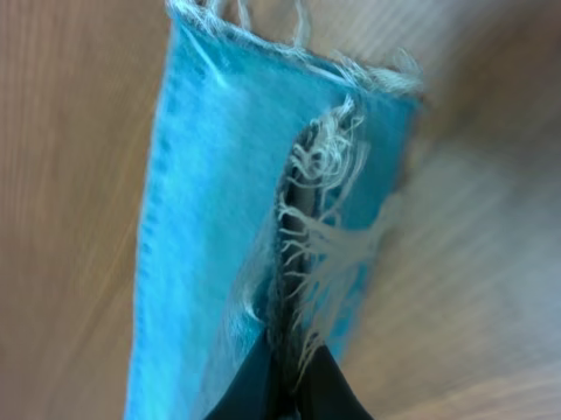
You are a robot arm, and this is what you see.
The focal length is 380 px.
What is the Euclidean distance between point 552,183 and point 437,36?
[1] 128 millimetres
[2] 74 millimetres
[2] 74 millimetres
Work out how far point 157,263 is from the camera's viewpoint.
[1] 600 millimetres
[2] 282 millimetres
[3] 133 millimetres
[2] 282 millimetres
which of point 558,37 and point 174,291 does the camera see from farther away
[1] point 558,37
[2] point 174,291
[2] point 174,291
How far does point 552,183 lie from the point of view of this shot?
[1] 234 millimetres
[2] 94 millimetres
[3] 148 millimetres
[3] 148 millimetres
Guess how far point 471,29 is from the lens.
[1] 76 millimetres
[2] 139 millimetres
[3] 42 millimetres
[2] 139 millimetres
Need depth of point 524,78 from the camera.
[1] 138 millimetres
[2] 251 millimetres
[1] 138 millimetres
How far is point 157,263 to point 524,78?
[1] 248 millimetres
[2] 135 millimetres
[1] 248 millimetres
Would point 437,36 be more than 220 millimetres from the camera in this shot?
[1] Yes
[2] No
[2] No
